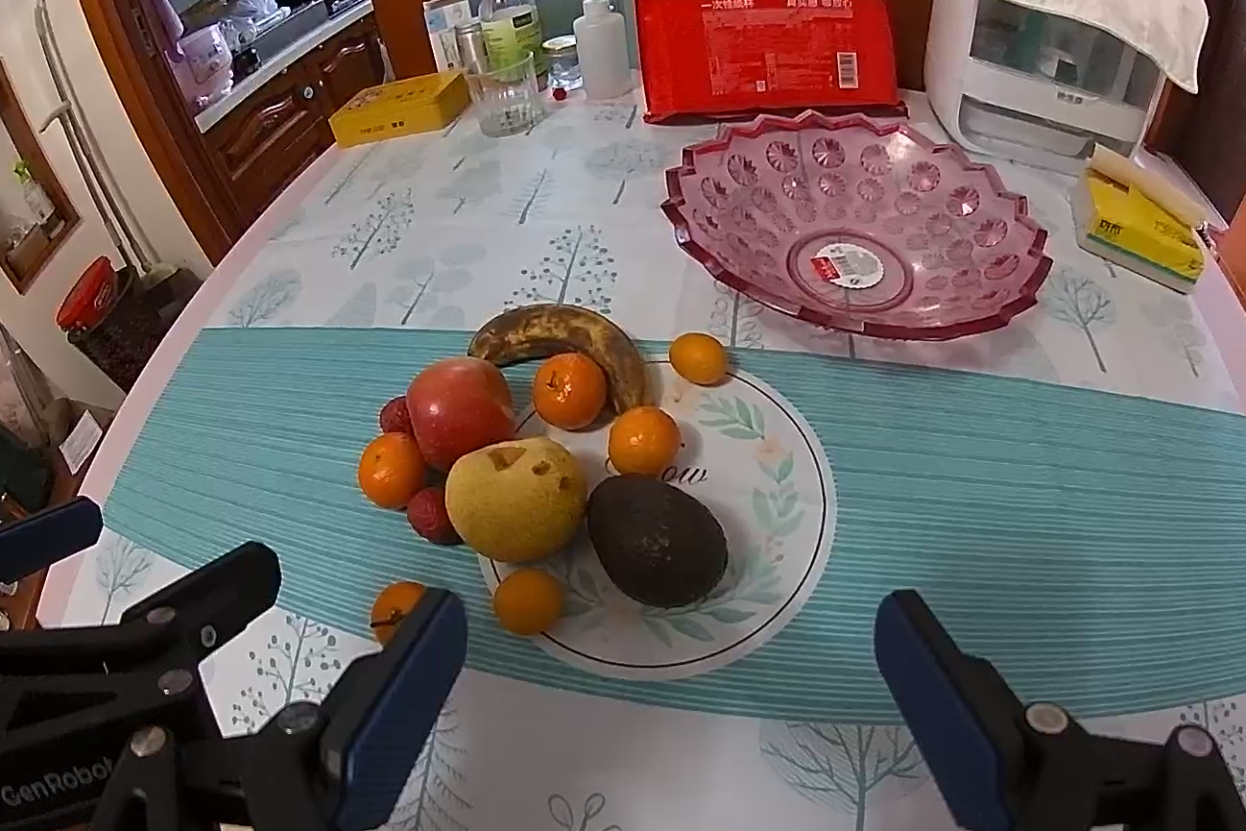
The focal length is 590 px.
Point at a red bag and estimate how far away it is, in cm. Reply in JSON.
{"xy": [729, 48], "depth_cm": 50.6}
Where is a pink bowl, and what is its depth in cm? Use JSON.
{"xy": [862, 226], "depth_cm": 44.8}
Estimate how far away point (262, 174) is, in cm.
120.0
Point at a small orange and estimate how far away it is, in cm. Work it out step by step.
Location: (569, 391)
Opposite edges: (569, 353), (569, 429)
Span in the image = 429 − 353 = 76 px
Physical span ≈ 4.4 cm
Depth = focal length × physical span / span in the image = 590 × 4.4 / 76 = 34.2 cm
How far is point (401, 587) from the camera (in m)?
0.274
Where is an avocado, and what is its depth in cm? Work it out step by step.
Location: (659, 543)
Opposite edges: (587, 509), (721, 576)
Span in the image = √((721 − 587)² + (576 − 509)²) = 150 px
Physical span ≈ 7.2 cm
Depth = focal length × physical span / span in the image = 590 × 7.2 / 150 = 28.3 cm
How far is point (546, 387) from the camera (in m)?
0.332
